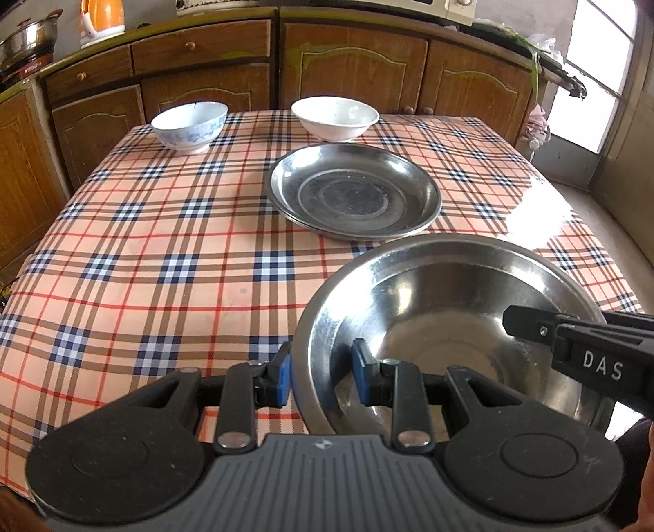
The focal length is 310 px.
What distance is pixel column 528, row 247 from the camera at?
It's about 35.8cm away.
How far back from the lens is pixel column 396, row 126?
I'd say 57.1cm.
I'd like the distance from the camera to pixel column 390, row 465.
5.3cm.
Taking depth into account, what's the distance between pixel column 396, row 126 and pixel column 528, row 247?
Roughly 37.3cm.
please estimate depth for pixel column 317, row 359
The depth is 14.6cm.
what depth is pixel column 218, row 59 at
That's 58.4cm.
